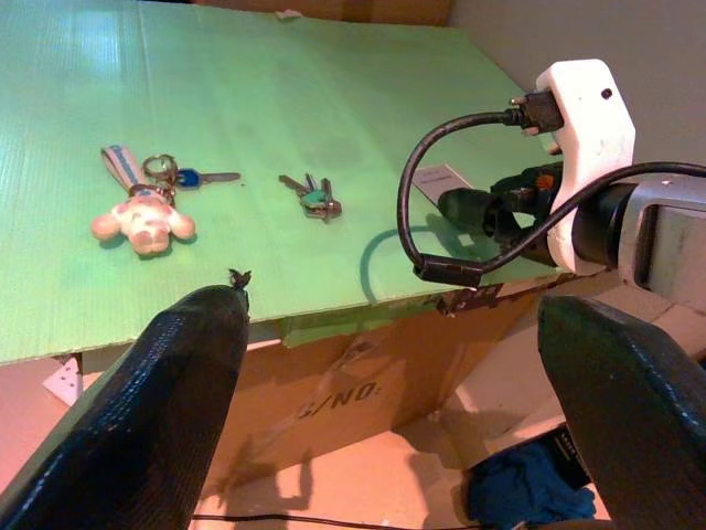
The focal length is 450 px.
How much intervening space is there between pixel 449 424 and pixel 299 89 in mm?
685

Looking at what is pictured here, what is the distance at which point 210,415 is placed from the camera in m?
0.077

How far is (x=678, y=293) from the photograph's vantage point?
19.8cm

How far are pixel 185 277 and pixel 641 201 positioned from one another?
24.0cm

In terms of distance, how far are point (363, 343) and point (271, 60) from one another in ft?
1.041

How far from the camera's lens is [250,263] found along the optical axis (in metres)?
0.278

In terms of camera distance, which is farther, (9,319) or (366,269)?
(366,269)

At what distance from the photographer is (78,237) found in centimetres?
26.0

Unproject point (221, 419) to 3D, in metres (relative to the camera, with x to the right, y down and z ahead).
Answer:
(-0.026, 0.028, 0.084)

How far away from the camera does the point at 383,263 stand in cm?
30.4

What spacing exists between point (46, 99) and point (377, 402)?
55.7 cm

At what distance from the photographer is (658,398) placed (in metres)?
0.064

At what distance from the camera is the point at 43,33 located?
41.7 centimetres

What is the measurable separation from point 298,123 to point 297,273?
0.178m

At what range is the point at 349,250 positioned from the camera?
305mm

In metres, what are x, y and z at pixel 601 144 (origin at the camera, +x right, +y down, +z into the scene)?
(0.121, -0.062, 0.219)

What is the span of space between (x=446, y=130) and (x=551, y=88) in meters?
0.055

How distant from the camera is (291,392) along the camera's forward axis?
1.635 ft

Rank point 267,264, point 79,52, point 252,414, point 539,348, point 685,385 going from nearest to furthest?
point 685,385
point 539,348
point 267,264
point 79,52
point 252,414

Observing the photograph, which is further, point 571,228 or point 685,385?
point 571,228

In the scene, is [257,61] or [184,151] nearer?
[184,151]

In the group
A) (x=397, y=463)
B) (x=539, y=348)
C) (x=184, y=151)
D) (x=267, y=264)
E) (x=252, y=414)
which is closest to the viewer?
(x=539, y=348)

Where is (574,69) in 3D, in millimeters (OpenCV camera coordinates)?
(106, -97, 215)
